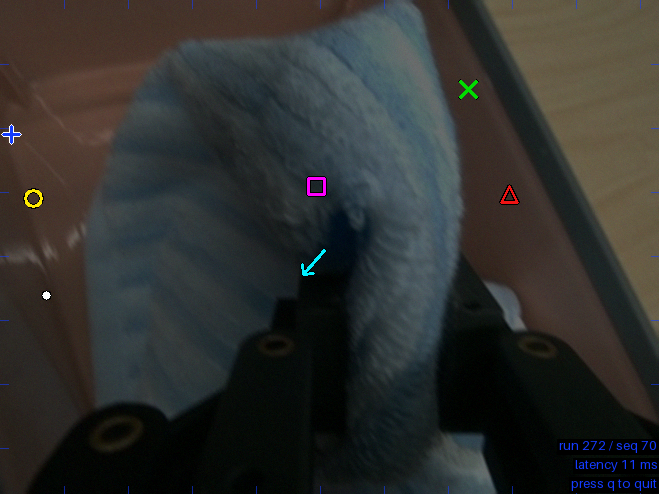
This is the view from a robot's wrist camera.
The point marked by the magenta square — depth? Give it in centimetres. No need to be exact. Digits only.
8
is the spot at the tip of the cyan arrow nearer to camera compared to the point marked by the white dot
yep
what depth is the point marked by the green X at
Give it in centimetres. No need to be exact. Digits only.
19
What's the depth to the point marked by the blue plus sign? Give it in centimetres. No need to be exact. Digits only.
20
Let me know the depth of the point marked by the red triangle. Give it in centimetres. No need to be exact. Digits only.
19
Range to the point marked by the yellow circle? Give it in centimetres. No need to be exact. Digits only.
20
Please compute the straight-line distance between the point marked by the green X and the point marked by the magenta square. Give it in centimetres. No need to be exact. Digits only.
14
